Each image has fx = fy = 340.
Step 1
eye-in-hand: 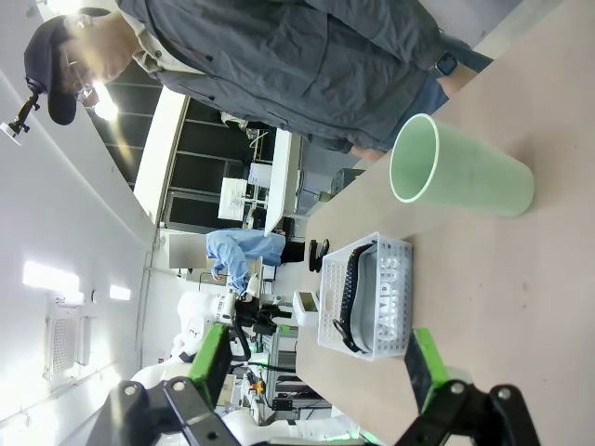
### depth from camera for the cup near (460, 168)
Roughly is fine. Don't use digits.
Twenty-seven centimetres

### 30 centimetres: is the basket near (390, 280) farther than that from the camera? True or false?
True

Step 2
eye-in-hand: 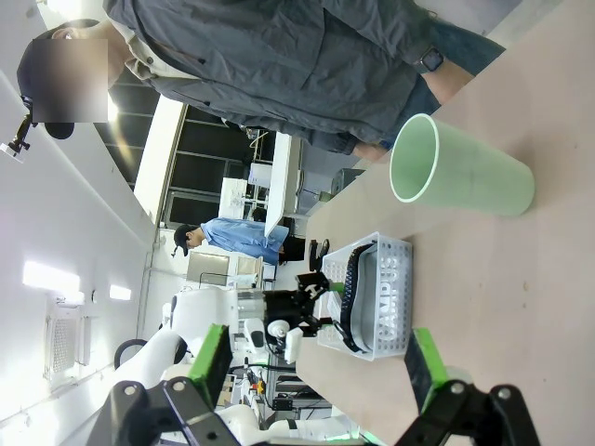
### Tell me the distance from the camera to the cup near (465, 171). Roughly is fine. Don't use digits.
Twenty-seven centimetres

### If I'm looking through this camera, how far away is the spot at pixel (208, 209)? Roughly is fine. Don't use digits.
Five hundred fifty-two centimetres

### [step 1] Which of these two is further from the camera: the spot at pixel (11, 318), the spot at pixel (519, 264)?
The spot at pixel (11, 318)

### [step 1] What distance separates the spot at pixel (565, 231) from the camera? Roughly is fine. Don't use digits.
Twenty-seven centimetres

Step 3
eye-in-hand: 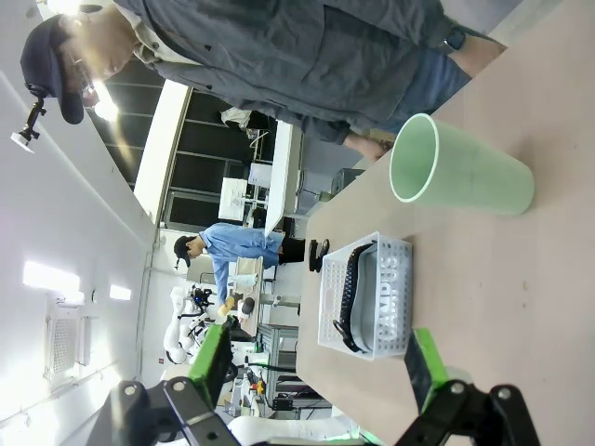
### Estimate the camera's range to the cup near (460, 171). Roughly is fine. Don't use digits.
Twenty-seven centimetres

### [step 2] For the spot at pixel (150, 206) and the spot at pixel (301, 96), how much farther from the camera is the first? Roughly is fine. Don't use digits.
Four hundred fifty-seven centimetres

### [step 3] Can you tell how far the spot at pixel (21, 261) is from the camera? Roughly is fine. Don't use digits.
Two hundred sixty-four centimetres

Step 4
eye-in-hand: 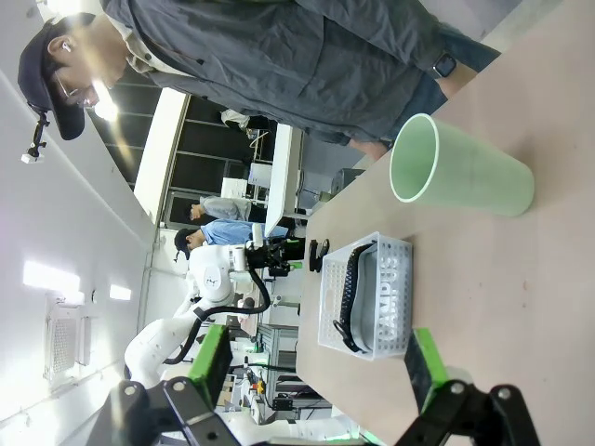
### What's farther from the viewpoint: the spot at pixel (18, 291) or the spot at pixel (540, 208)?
The spot at pixel (18, 291)

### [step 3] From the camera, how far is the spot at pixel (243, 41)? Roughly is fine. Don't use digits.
Fifty-one centimetres

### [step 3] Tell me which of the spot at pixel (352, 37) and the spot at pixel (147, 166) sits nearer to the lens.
The spot at pixel (352, 37)

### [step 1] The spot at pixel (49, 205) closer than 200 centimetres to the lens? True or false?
False

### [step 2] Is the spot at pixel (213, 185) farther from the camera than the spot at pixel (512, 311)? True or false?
True

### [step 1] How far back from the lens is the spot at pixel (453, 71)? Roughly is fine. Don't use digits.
Fifty centimetres

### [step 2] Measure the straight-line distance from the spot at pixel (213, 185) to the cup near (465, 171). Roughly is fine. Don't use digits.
Five hundred forty-one centimetres

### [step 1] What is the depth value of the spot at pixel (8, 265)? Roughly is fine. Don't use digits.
Two hundred forty-four centimetres

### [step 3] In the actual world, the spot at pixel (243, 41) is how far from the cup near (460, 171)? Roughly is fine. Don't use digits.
Forty-three centimetres

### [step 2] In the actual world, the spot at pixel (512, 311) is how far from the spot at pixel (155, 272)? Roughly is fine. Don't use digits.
Five hundred ninety-nine centimetres

